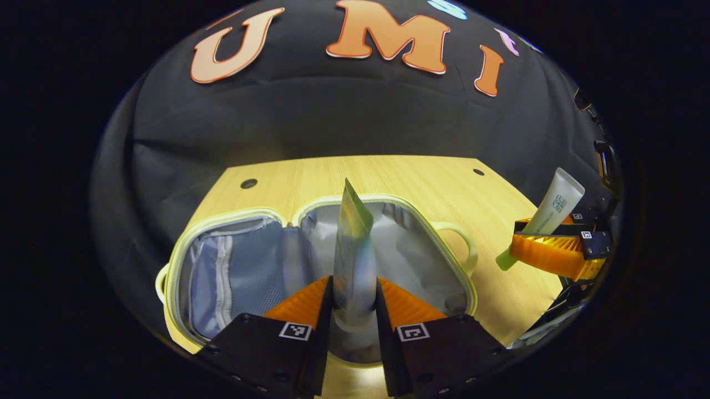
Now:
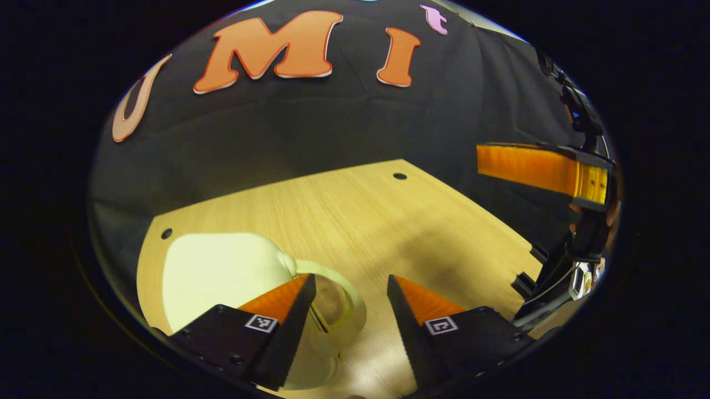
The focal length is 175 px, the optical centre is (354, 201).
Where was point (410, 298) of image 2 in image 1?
on the gripper
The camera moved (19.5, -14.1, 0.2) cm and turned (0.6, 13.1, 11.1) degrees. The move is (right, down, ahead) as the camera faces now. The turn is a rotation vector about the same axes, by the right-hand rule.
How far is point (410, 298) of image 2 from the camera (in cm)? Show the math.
Match in image 1: it moves with the camera, so can't triangulate
Depth by eye ≈ 9.8 cm
